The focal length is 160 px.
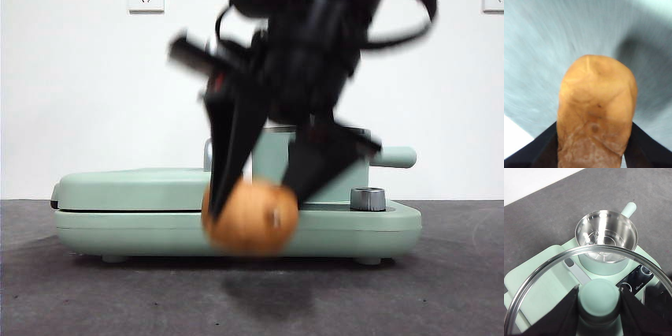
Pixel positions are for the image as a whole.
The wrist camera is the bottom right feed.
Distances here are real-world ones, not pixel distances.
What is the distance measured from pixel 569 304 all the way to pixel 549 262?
3.13 inches

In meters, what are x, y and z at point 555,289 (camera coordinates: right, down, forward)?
(-0.075, 0.088, 0.377)

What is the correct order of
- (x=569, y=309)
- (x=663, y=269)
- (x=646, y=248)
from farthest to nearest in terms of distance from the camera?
(x=646, y=248), (x=663, y=269), (x=569, y=309)

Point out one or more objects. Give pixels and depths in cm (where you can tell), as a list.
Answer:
- lid [547,269]
- small steamer [606,235]: 43.4 cm
- stubby green handle [628,209]: 46.3 cm

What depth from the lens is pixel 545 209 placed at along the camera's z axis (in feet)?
2.04

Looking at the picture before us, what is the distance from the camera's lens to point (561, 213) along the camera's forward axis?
61.2 centimetres

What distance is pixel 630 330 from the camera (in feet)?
0.29

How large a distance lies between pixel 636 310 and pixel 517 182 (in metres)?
0.65

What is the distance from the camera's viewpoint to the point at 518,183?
0.60m

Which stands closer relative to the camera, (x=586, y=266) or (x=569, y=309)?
(x=569, y=309)

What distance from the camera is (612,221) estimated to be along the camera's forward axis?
1.393 feet

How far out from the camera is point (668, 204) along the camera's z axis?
2.086 feet

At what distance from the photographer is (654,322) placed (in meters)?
0.07

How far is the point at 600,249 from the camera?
0.18 meters

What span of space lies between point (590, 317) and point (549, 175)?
26.90 inches

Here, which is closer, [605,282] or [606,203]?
[605,282]

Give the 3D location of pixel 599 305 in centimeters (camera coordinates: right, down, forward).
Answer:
(0.7, 3.5, 10.2)

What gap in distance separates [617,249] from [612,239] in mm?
257
